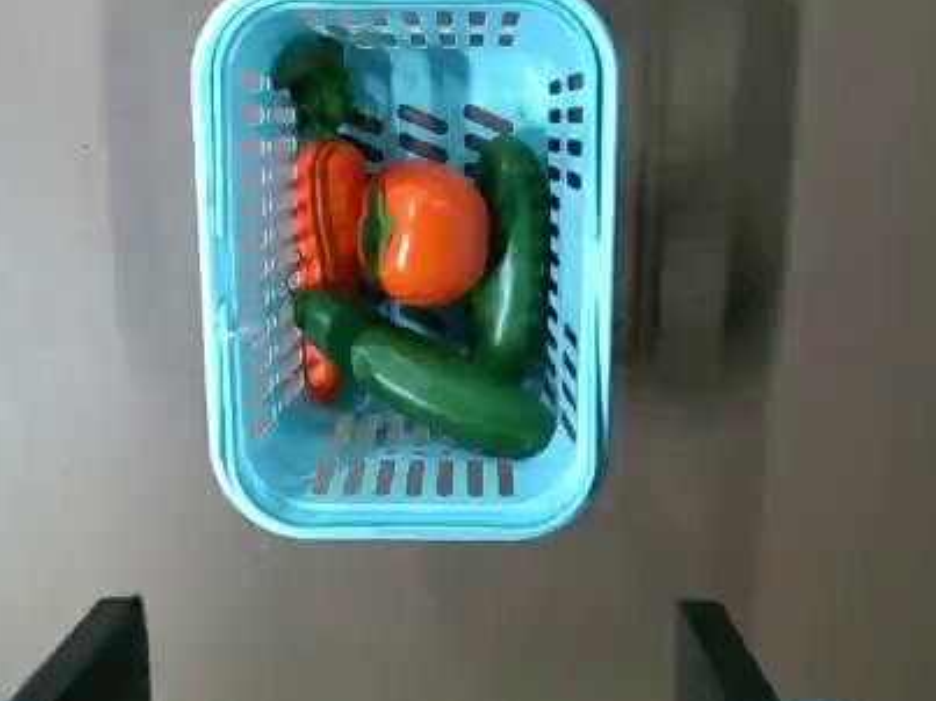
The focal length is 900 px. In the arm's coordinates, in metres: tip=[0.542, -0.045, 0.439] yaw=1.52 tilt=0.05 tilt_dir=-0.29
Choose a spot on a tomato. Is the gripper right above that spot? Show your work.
Tomato: at (426, 221)
Going straight down, the gripper lands at: (461, 288)
Offset right in the image ≈ -0.019 m
Offset up in the image ≈ 0.040 m
Image right, in the arm's axes = (cos(yaw), sin(yaw)) = (cos(1.52), sin(1.52)) = (0.051, 0.999)
Image up, in the arm's axes = (-sin(yaw), cos(yaw)) = (-0.999, 0.051)
Move = offset right × image right + offset up × image up = -0.019 × (0.051, 0.999) + 0.040 × (-0.999, 0.051) = (-0.041, -0.017) m
Target = tip + move = (0.542, -0.045) + (-0.041, -0.017) = (0.501, -0.062) m
Length of the move = √((-0.041)² + (-0.017)²) = 0.044 m
Lined up (within 0.02 m)? 0.044 ≥ 0.02, so no
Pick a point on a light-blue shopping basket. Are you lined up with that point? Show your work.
Light-blue shopping basket: at (461, 59)
Going straight down, the gripper lands at: (461, 288)
Offset right in the image ≈ -0.001 m
Offset up in the image ≈ 0.134 m
Image right, in the arm's axes = (cos(yaw), sin(yaw)) = (cos(1.52), sin(1.52)) = (0.051, 0.999)
Image up, in the arm's axes = (-sin(yaw), cos(yaw)) = (-0.999, 0.051)
Move = offset right × image right + offset up × image up = -0.001 × (0.051, 0.999) + 0.134 × (-0.999, 0.051) = (-0.134, 0.006) m
Target = tip + move = (0.542, -0.045) + (-0.134, 0.006) = (0.408, -0.039) m
Length of the move = √((-0.134)² + 0.006²) = 0.134 m
Lined up (within 0.02 m)? 0.134 ≥ 0.02, so no
